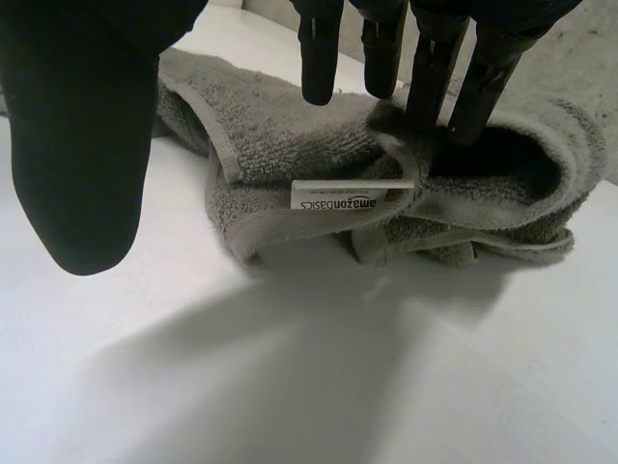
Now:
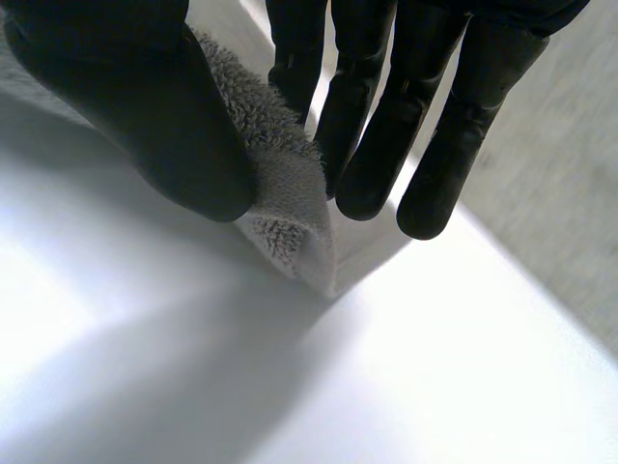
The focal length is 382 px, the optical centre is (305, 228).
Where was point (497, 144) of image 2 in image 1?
[613, 97]
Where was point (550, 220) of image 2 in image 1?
out of view
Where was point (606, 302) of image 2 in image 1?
out of view
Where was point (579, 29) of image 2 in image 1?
out of view
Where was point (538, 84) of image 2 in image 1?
out of view
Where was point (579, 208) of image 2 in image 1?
out of view
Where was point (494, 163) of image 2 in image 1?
[615, 117]
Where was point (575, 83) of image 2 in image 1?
out of view
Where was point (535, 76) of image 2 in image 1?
out of view
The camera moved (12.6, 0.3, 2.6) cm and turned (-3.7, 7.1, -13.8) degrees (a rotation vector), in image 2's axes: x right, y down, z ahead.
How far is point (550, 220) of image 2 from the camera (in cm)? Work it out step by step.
In image 1: out of view, so can't triangulate
Depth by eye ≈ 53.5 cm
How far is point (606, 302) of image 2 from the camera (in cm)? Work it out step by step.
In image 1: out of view, so can't triangulate
Depth by eye ≈ 51.2 cm
